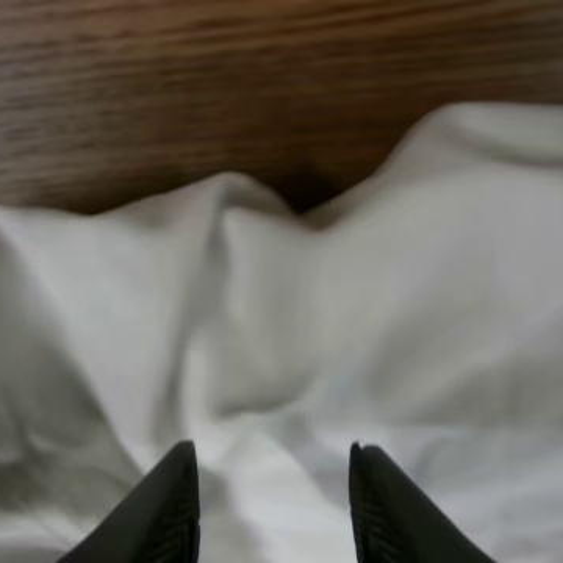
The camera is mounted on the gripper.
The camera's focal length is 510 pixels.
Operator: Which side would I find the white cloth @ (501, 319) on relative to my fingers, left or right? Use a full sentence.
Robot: In the photo, the white cloth @ (501, 319) is found to the right of the gripper.
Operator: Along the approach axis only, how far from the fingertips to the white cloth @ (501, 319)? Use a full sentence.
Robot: Only counting the approach direction, the white cloth @ (501, 319) is forward of the fingertip plane by 1.5 in.
